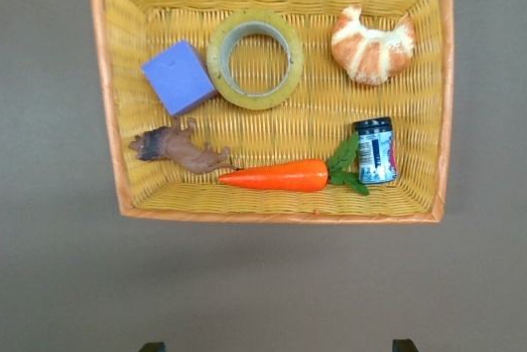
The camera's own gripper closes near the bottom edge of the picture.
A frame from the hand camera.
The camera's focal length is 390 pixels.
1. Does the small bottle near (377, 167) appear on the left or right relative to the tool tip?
Pretty sure it's right.
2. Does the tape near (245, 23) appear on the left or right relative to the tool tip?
Pretty sure it's left.
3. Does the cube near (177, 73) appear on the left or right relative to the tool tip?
Pretty sure it's left.
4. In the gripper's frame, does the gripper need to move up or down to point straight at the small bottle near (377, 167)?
It's up in the gripper's frame.
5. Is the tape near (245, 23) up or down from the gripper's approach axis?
In gripper coordinates, the vertical direction toward the tape near (245, 23) is up.
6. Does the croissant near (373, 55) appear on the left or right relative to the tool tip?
Pretty sure it's right.
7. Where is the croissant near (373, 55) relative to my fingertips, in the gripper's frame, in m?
The gripper should go 0.092 m to the right, 0.200 m up and 0.301 m forward.
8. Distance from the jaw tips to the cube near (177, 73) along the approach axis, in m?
Estimated 0.289 m.
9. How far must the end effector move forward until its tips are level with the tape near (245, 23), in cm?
29.8 cm in the pointing direction.
